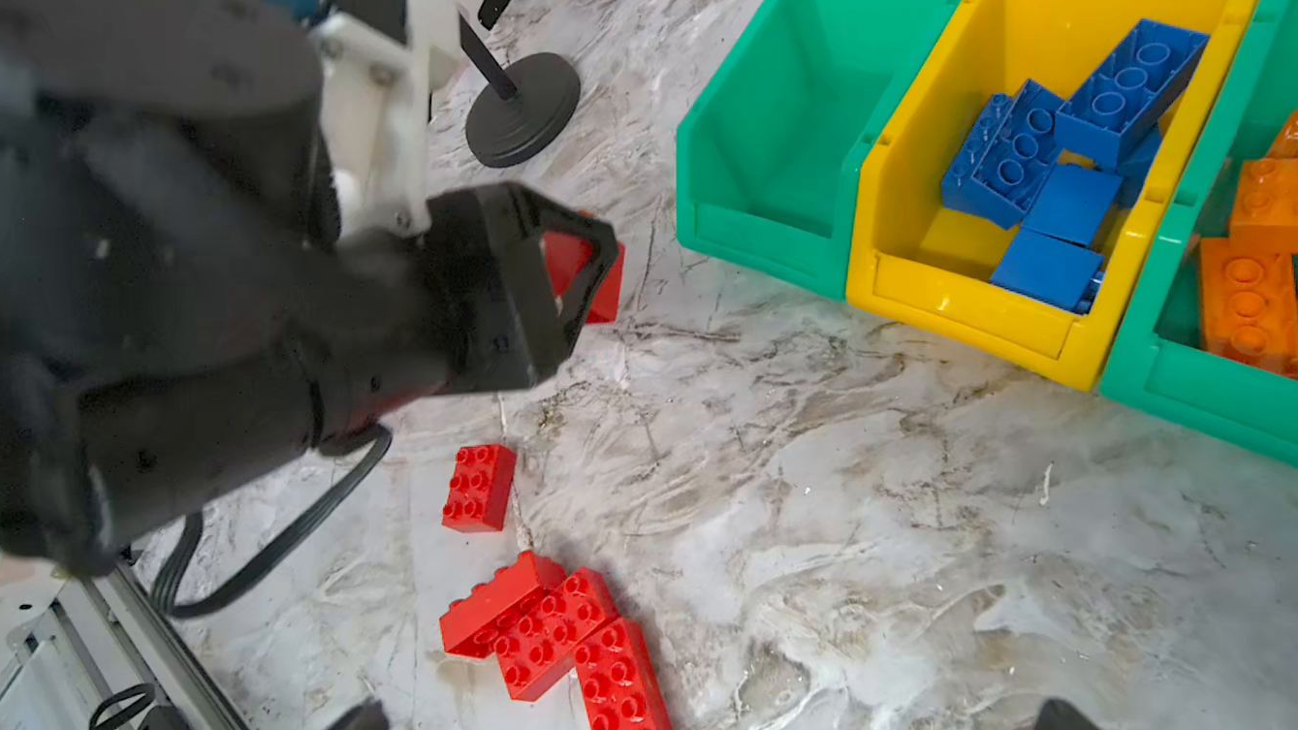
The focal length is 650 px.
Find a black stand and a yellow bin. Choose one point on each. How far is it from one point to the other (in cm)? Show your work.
Black stand: pixel (526, 103), depth ≈ 56.9 cm
Yellow bin: pixel (1050, 6), depth ≈ 33.2 cm
Difference in the image plane ≈ 33.7 cm
Depth difference = 56.9 − 33.2 = 23.7 cm
Total distance = √(difference in the image plane² + depth difference²) = √(33.7² + 23.7²) = 41.2 cm
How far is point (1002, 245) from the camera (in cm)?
34.7
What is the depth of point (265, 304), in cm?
14.1
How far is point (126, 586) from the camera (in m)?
0.535
